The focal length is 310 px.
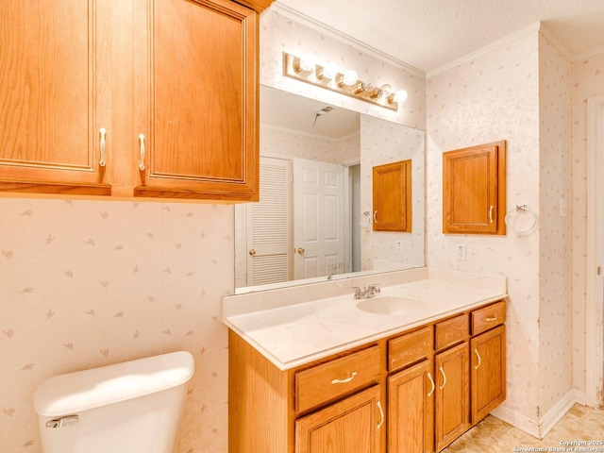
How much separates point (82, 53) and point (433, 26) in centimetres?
180

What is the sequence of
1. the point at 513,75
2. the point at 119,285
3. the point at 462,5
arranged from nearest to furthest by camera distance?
1. the point at 119,285
2. the point at 462,5
3. the point at 513,75

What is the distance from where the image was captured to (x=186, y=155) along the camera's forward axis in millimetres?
1020

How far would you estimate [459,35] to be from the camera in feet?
6.27

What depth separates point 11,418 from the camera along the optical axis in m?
1.05

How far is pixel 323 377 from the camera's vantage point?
1.12m

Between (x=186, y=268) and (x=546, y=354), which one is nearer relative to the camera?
(x=186, y=268)

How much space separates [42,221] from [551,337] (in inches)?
107

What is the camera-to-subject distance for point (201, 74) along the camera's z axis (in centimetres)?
105

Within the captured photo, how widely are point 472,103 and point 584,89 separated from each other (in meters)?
0.78

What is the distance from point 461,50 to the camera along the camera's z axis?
2.08 m

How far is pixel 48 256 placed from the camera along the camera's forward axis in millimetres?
1095

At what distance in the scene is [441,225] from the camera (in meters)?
2.32

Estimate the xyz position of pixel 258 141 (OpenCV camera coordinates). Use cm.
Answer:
(-16, -32, 116)

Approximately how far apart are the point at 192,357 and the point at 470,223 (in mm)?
1895

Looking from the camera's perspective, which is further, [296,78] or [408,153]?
[408,153]

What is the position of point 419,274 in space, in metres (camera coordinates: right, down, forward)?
(0.87, 0.35, 2.32)

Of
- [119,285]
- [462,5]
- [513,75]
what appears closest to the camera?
[119,285]

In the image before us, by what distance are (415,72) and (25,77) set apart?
2277 millimetres

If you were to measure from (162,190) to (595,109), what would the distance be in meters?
2.73

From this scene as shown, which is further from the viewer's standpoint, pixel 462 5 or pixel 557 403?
pixel 557 403

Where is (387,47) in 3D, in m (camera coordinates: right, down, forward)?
(0.55, -1.15, 2.01)

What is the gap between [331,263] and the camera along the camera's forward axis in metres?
1.89
